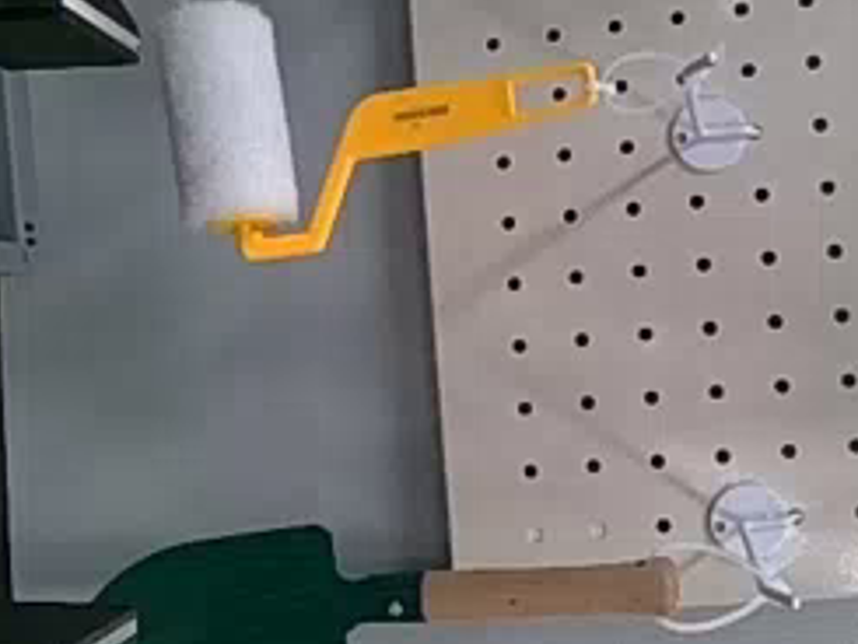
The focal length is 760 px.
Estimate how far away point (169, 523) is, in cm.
40.9
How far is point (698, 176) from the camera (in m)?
0.35
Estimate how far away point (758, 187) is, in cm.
34.2
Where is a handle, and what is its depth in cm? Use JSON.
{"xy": [632, 586], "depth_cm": 26.0}
